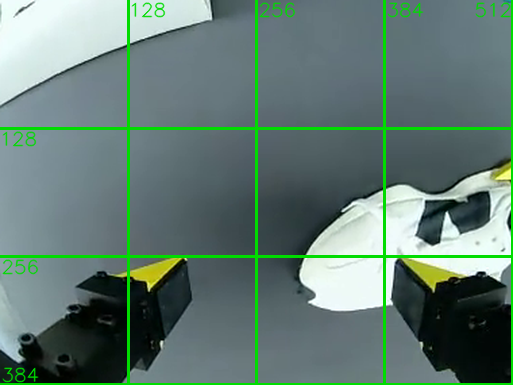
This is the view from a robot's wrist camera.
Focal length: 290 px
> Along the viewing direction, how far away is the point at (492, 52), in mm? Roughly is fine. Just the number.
236
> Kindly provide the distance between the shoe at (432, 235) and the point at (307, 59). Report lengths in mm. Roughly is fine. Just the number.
207
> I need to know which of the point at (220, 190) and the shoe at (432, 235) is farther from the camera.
point at (220, 190)
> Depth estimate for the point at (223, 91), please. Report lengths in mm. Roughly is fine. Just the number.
266
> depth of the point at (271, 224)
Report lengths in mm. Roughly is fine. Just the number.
292
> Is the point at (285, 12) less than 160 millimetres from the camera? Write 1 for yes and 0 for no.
0
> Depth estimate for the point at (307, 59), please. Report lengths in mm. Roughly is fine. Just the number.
256
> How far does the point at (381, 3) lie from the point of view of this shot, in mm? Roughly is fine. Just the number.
236
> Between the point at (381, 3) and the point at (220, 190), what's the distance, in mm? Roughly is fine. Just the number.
267
